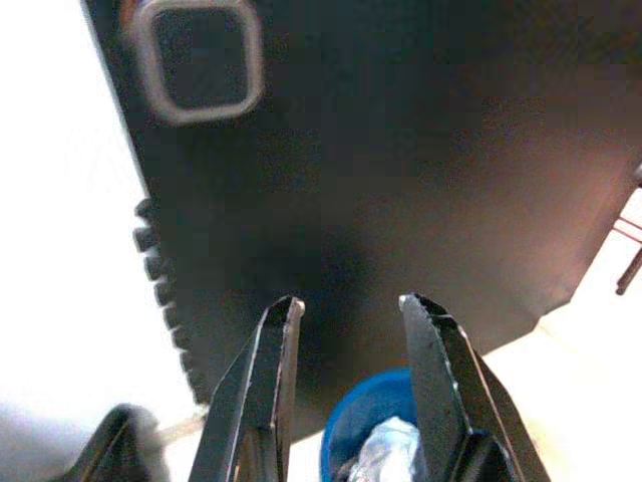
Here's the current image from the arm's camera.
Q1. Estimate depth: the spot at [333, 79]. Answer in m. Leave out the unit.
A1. 0.375

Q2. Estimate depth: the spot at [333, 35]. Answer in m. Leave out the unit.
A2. 0.349

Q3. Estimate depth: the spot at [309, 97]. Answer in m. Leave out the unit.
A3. 0.374

